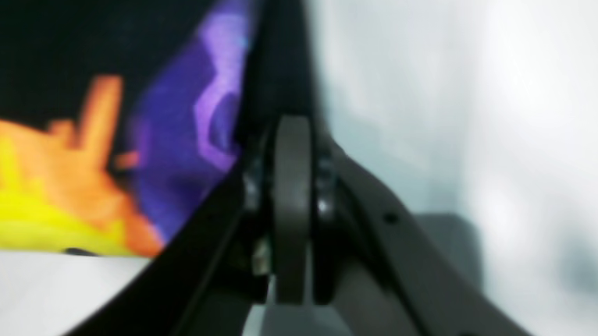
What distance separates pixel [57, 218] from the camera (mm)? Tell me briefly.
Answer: Approximately 145 mm.
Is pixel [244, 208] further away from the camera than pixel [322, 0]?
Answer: no
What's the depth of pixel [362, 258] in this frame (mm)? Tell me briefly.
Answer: It's 78 mm away.
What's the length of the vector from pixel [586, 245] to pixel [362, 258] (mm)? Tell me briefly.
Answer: Roughly 75 mm.
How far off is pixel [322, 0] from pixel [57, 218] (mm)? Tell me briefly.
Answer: ~113 mm
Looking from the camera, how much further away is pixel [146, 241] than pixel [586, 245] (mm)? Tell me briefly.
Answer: 24 mm behind.
